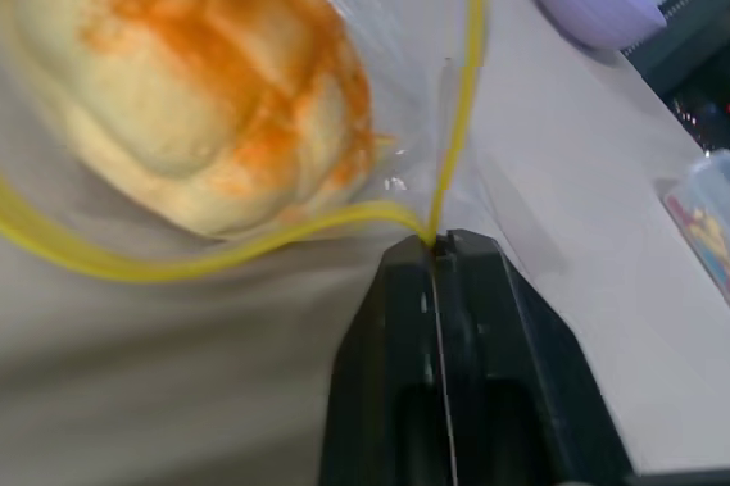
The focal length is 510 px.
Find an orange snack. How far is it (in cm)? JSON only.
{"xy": [185, 59], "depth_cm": 8.6}
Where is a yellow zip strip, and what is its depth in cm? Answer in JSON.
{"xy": [8, 213], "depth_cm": 9.2}
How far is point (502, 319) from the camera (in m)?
0.070
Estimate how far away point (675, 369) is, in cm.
19.6
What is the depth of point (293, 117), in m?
0.103
